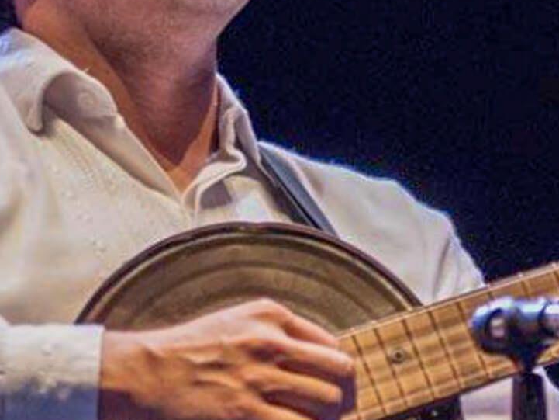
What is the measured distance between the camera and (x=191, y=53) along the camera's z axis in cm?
604

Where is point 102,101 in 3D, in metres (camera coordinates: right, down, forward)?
(-0.25, -0.15, 5.67)

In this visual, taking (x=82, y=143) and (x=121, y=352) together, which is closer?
(x=121, y=352)

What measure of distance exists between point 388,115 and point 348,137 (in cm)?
10

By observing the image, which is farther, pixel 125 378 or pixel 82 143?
pixel 82 143

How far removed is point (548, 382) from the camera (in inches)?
217

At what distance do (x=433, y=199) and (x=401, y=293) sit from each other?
11.4 feet

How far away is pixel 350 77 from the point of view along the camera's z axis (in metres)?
8.65

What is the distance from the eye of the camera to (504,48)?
873cm

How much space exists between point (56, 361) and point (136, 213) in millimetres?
1067

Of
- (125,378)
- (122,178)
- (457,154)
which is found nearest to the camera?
(125,378)

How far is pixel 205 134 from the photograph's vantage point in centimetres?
610

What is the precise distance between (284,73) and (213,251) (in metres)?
3.62

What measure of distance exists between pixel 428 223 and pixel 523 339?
5.86ft

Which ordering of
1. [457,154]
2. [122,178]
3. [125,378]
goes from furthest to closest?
[457,154]
[122,178]
[125,378]

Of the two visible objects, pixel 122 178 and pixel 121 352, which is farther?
pixel 122 178

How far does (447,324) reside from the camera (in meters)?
5.01

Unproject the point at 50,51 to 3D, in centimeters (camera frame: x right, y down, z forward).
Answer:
(-33, -23, 583)

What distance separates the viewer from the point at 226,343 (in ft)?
14.7

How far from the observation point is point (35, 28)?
628 centimetres

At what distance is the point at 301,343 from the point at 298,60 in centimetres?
415

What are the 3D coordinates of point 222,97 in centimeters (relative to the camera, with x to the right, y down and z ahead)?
(-9, -17, 615)

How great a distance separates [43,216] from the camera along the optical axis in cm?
530
